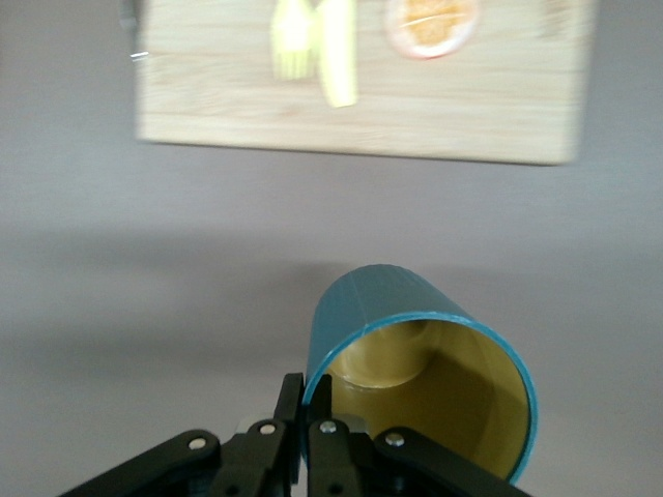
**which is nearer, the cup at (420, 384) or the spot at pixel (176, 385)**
the cup at (420, 384)

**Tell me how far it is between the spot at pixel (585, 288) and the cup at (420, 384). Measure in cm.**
18.4 cm

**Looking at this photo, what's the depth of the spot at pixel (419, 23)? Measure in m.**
0.282 m

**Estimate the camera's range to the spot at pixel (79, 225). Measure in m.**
0.342 m

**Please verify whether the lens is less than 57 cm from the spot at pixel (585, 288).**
yes

